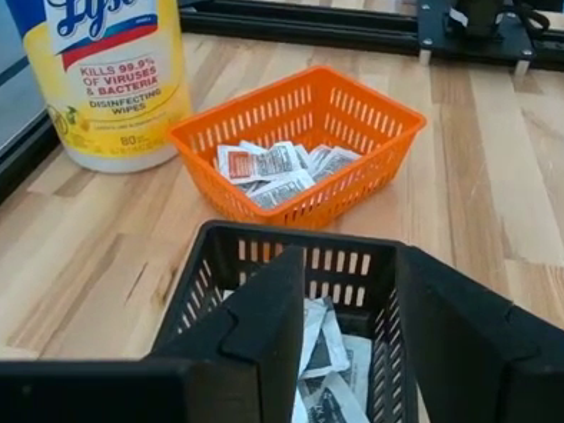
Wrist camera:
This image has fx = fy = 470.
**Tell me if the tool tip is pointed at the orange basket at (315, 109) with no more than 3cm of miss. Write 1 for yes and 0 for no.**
1

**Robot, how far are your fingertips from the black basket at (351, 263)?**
The fingertips are 16.7cm from the black basket at (351, 263).

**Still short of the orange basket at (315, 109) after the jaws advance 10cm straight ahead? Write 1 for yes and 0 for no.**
1

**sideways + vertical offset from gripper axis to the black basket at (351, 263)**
To center the black basket at (351, 263) on the tool axis, the gripper moves 1.3cm to the right and 7.9cm down.

